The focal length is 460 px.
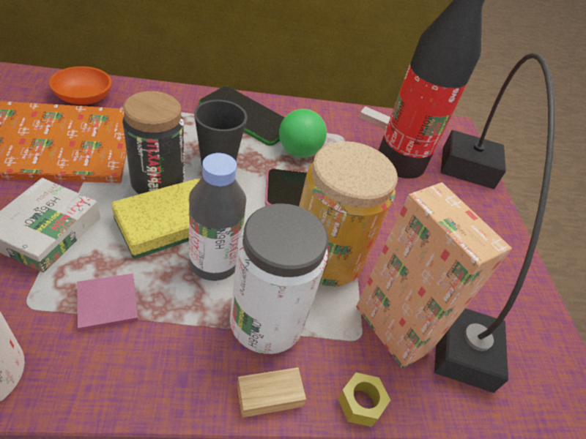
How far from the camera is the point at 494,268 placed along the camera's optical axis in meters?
0.373

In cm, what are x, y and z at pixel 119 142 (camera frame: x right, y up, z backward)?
(-22.8, 10.2, -61.2)

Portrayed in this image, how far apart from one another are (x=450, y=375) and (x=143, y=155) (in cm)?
39.7

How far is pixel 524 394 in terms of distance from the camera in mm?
469

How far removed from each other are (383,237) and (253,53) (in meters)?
0.580

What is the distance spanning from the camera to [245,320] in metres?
0.419

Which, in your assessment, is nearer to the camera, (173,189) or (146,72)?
(173,189)

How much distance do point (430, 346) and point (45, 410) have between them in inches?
13.89

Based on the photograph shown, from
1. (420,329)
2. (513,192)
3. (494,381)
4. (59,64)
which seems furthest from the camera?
(513,192)

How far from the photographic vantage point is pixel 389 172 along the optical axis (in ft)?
1.472

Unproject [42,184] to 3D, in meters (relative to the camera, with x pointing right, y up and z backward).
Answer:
(-0.280, 0.040, -0.519)

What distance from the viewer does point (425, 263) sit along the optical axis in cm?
38.9

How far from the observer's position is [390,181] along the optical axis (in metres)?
0.439

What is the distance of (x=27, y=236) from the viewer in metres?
0.469

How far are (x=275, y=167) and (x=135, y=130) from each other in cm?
20.8

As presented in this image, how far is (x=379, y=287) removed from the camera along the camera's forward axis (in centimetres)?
45.8

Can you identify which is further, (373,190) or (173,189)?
(173,189)

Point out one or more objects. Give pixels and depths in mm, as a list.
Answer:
- box (45, 224): 482 mm
- block (374, 117): 749 mm
- sponge (154, 219): 513 mm
- jar (154, 140): 498 mm
